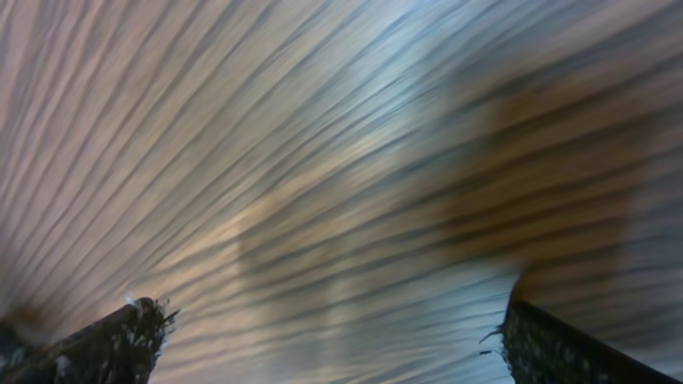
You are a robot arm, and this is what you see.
[INFO] lens-to-point at <416, 257> distance: 10.2 centimeters
[INFO] the point at <513, 258> depth (from camera): 9.2 centimeters
[INFO] distance from the point at <626, 266> to the point at <416, 257>: 5.0 centimeters
